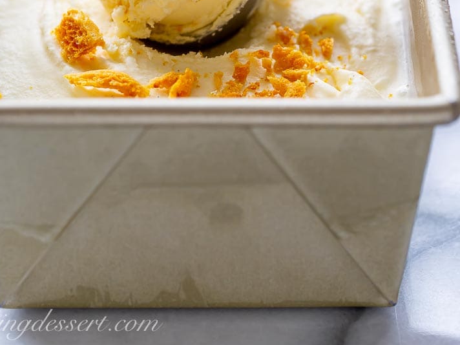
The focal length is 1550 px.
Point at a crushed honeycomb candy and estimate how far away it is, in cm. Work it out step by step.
Position in the image: (107, 83)
Endpoints: (64, 75), (148, 91)
Size in pixels = sqrt((148 - 64)^2 + (91 - 75)^2) = 86 px
Actual size: about 2.1 cm
Depth = focal length * actual size / size in pixels = 1550 * 2.1 / 86 = 37.8 cm
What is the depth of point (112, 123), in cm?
34.5
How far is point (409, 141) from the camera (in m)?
0.351
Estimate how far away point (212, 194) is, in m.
0.361
